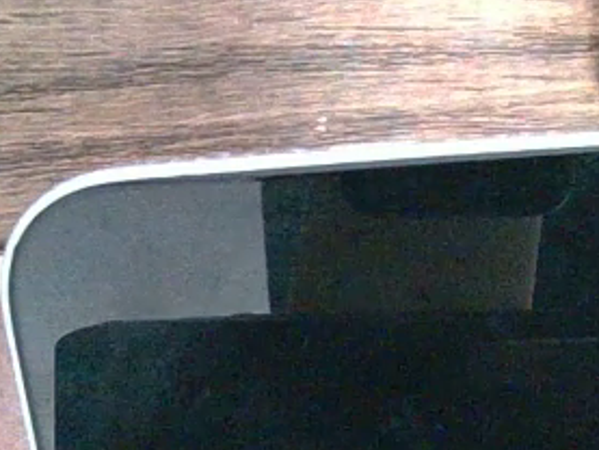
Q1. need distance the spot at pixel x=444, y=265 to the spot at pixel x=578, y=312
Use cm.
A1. approx 1.3 centimeters

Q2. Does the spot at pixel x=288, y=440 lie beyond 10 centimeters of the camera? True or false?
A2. False.

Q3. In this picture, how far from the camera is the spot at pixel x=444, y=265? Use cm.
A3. Roughly 7.4 centimeters from the viewpoint.

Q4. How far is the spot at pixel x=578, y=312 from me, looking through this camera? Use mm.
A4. I'd estimate 72 millimeters.

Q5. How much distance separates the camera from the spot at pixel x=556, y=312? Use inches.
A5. 2.9 inches or so.

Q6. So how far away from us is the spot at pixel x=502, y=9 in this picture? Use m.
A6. It's about 0.136 meters away.

